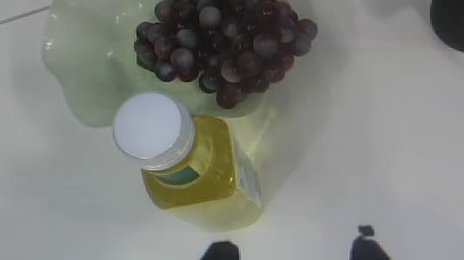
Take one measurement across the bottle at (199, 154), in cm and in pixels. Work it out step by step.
Physical size: about 6.4 cm
Edges: (147, 188), (231, 134)
Apparent size = sqrt((231 - 147)^2 + (188 - 134)^2) = 100 px
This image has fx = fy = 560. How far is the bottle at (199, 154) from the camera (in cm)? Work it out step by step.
Depth = focal length * physical size / apparent size = 560 * 6.4 / 100 = 35.8 cm
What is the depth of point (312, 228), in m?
0.47
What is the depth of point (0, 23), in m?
0.58
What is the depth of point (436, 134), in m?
0.48
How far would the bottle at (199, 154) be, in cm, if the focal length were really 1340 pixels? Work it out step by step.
Depth = focal length * physical size / apparent size = 1340 * 6.4 / 100 = 85.8 cm
